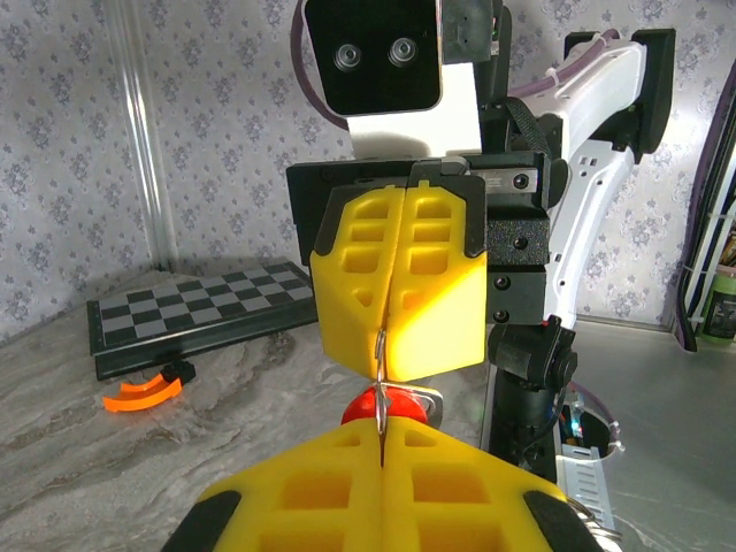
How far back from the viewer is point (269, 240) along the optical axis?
0.937 metres

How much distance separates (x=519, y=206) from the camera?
0.175 m

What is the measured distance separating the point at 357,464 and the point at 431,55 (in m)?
0.127

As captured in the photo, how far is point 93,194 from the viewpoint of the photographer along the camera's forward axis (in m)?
0.837

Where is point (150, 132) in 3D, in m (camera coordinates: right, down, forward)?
(-0.451, -0.291, 0.904)

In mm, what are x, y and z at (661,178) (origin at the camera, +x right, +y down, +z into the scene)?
(441, -150, 683)

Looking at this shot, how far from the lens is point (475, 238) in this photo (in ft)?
0.416

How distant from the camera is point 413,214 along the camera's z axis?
0.138m

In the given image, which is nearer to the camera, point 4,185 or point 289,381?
point 289,381

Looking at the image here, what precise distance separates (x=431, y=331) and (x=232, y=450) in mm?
454

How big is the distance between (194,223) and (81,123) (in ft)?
0.899

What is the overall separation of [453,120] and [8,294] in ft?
2.693

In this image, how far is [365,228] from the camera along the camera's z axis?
137 millimetres

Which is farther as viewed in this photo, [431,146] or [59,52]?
[59,52]

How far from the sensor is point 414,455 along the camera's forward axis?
2.89 inches

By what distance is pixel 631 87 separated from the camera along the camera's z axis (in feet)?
1.328

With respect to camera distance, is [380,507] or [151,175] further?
[151,175]
